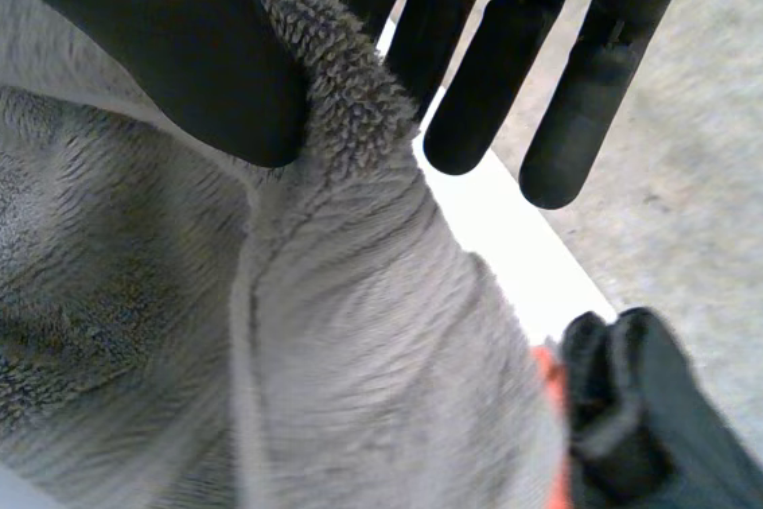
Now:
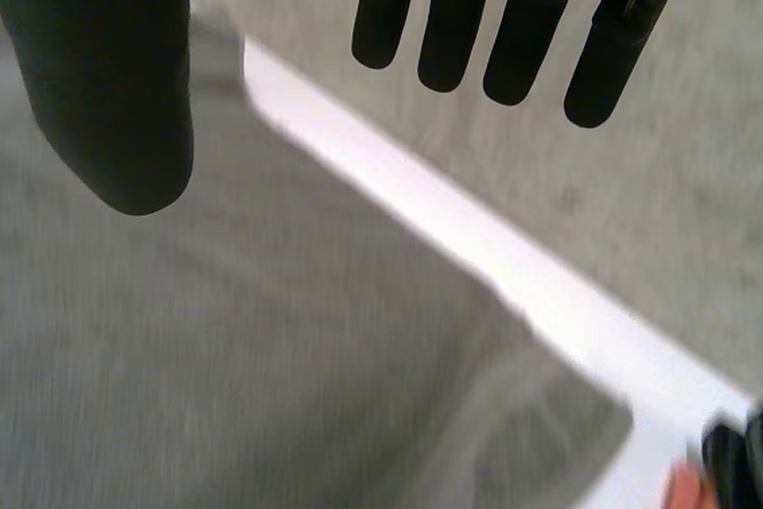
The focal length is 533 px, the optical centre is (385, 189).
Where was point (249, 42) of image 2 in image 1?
out of view
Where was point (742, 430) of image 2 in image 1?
[609, 327]
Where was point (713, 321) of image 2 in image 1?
[604, 230]
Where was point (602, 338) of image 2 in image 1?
[496, 216]
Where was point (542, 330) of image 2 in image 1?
[440, 189]
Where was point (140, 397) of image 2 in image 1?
out of view
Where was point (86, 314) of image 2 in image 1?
out of view
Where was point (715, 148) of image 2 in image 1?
[675, 54]
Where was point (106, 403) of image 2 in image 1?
out of view
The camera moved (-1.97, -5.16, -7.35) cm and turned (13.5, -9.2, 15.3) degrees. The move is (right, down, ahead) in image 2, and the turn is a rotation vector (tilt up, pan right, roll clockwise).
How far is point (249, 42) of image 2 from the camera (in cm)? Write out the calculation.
Match in image 1: out of view, so can't triangulate
Depth ≈ 87.1 cm
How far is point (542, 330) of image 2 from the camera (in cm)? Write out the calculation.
Match in image 1: (440, 189)
Lens distortion: small
Without the rotation = (440, 189) rotated by (-13.5, 9.2, -15.3) degrees = (546, 290)
Disparity in y = 290 - 330 = -40 px
Pixels from centre = 290 - 189 = 101 px
Depth = (focal length × move down - pixels from centre × move ahead) / disparity = (533 × (-5.16) - 101 × (-7.35)) / (-40) = (-2750.28 - (-742.35)) / (-40) = -2007.93 / (-40) = 50.2 cm
